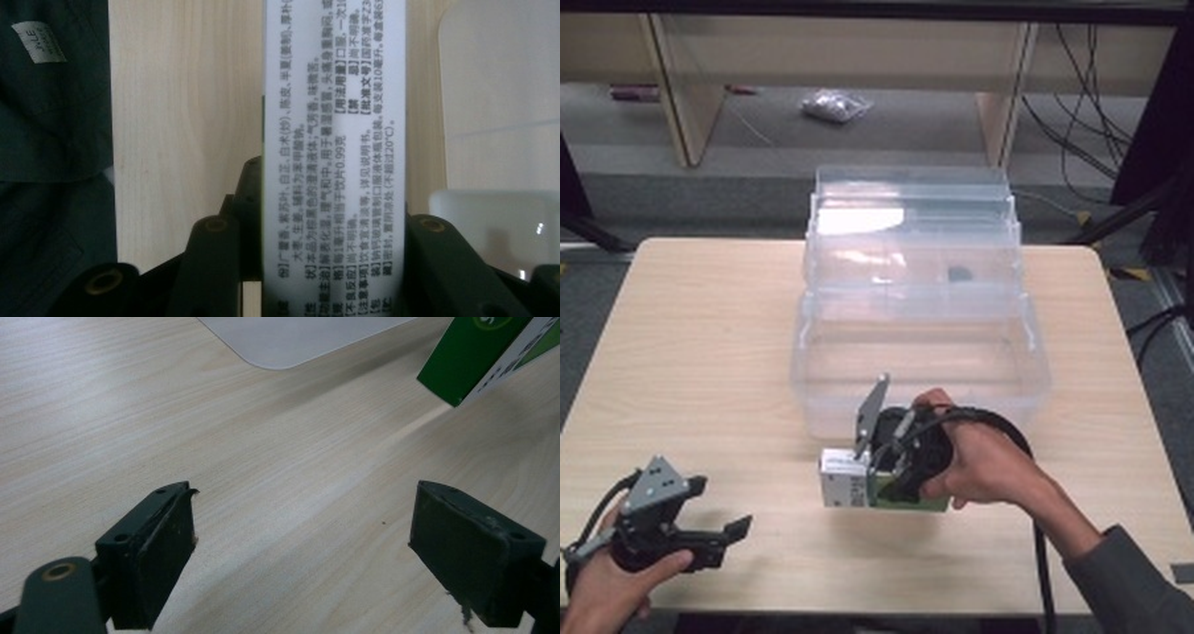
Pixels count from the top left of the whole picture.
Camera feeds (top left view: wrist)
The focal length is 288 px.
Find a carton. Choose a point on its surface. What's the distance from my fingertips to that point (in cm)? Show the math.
Where the fingertips would meet: pixel (302, 174), depth ≈ 11.2 cm
Carton: pixel (333, 159), depth ≈ 6.4 cm
Ahead = object depth − fingertip depth = 6.4 − 11.2 = -4.8 cm
Right of the fingertips ≈ 0.3 cm
Down from the fingertips ≈ -0.6 cm
Distance = √(ahead² + right² + down²) = √((-4.8)² + 0.3² + (-0.6)²) = 4.8 cm
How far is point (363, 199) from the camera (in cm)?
6.5
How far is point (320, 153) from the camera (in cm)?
6.3
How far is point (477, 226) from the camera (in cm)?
19.4
